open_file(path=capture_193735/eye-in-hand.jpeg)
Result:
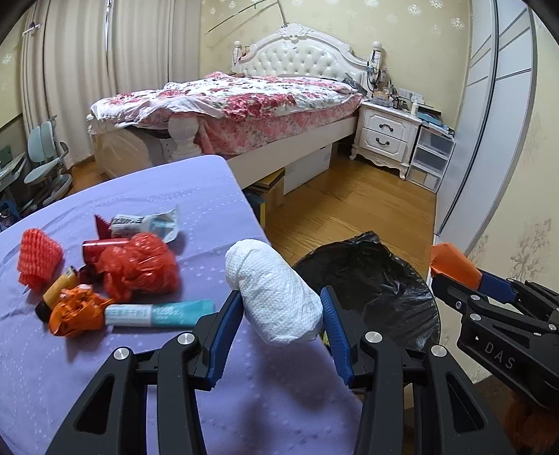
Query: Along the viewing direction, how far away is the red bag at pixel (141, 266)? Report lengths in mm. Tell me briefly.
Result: Approximately 145 mm.
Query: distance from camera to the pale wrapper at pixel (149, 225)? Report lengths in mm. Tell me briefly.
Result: Somewhere near 199 mm.
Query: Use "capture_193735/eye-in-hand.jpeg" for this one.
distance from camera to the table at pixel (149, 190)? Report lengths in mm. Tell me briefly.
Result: About 293 mm from the camera.
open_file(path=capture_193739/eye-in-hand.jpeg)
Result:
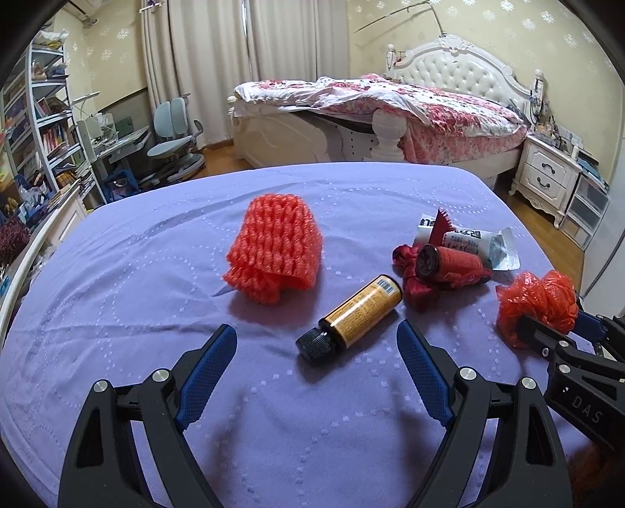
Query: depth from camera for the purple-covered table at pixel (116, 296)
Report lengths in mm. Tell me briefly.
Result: 173 mm from the camera.
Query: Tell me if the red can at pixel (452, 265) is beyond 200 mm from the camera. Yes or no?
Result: no
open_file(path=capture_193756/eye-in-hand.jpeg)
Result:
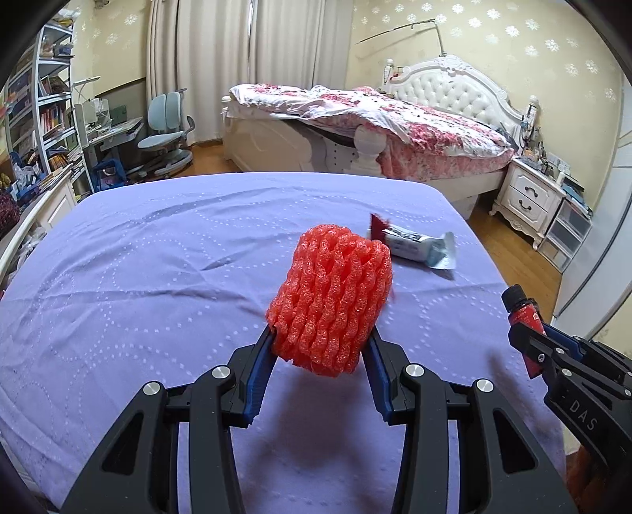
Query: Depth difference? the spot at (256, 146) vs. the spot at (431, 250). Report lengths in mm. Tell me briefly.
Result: 1141 mm, approximately.
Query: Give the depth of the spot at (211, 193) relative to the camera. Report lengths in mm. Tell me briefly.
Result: 328 mm.
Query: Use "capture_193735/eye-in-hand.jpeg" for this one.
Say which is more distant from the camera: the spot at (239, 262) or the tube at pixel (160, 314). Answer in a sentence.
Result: The more distant is the tube at pixel (160, 314).
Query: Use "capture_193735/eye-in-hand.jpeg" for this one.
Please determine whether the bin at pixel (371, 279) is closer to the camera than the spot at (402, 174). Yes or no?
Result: yes
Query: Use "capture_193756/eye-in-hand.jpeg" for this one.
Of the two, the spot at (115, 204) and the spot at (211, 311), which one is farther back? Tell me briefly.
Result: The spot at (115, 204), by depth.
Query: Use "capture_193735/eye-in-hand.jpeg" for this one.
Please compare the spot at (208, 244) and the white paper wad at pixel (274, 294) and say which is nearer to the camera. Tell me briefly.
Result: Looks like the white paper wad at pixel (274, 294).
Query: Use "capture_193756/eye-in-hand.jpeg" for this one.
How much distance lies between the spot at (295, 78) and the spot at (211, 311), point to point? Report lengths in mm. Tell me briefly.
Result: Just about 3107 mm.
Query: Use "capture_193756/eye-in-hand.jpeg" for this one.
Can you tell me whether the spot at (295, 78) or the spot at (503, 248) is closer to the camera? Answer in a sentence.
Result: That would be the spot at (503, 248).
